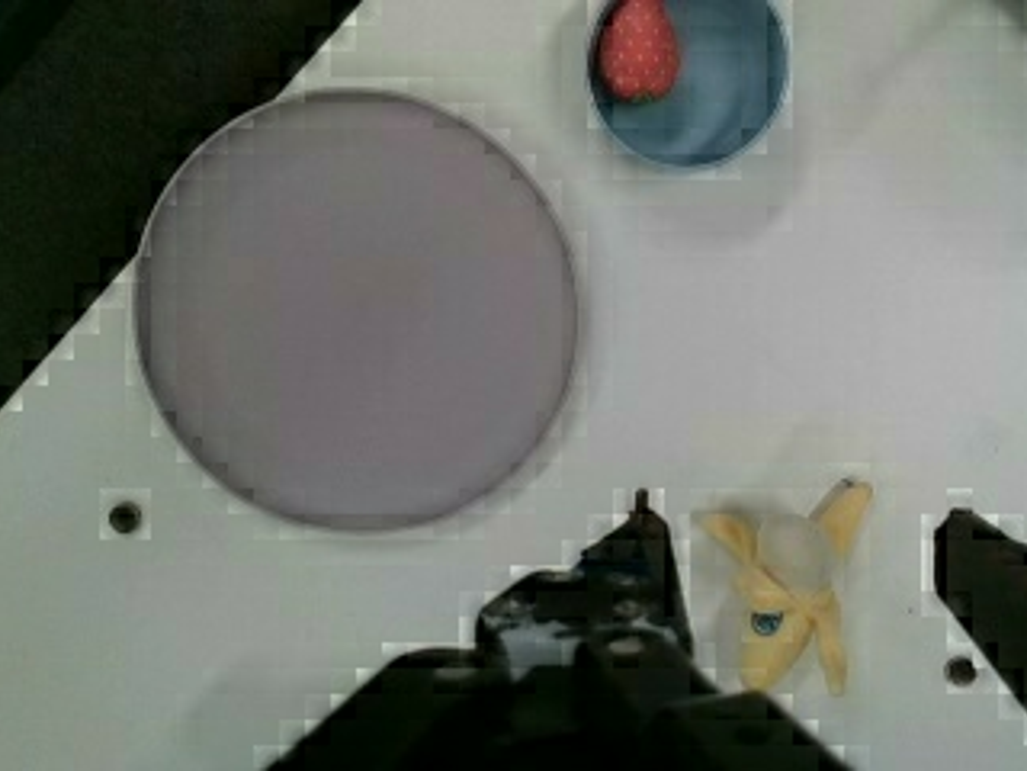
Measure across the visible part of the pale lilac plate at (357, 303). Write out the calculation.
Physical span ≈ 24.9 cm
Opposite edges: (357, 91), (357, 528)
Span in pixels = 528 - 91 = 437 px
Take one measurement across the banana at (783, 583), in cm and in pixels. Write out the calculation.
Physical span ≈ 10.0 cm
Opposite edges: (783, 509), (783, 682)
Span in pixels = 682 - 509 = 173 px
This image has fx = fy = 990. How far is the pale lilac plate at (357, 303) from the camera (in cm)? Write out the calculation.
Depth = focal length · physical span / span in pixels = 990 · 24.9 / 437 = 56.4 cm
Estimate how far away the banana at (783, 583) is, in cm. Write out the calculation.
Depth = focal length · physical span / span in pixels = 990 · 10.0 / 173 = 57.2 cm
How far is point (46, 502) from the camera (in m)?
0.574
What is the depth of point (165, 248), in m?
0.557
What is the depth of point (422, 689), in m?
0.100
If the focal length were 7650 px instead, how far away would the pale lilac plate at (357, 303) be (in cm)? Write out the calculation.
Depth = focal length · physical span / span in pixels = 7650 · 24.9 / 437 = 435.9 cm
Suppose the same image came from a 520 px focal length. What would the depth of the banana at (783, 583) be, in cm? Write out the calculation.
Depth = focal length · physical span / span in pixels = 520 · 10.0 / 173 = 30.1 cm
